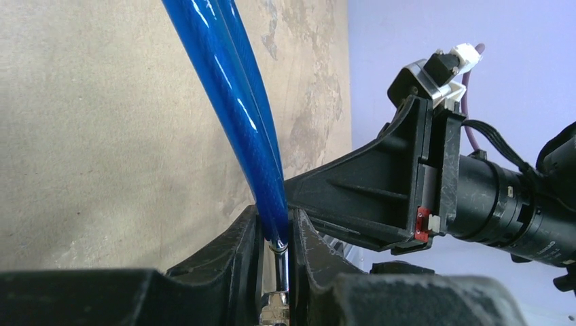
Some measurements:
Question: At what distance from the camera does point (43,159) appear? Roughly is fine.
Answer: 12 cm

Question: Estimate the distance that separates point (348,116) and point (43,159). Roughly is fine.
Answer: 54 cm

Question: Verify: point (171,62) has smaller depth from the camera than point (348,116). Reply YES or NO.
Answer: YES

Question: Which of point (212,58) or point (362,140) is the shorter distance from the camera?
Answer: Point (212,58)

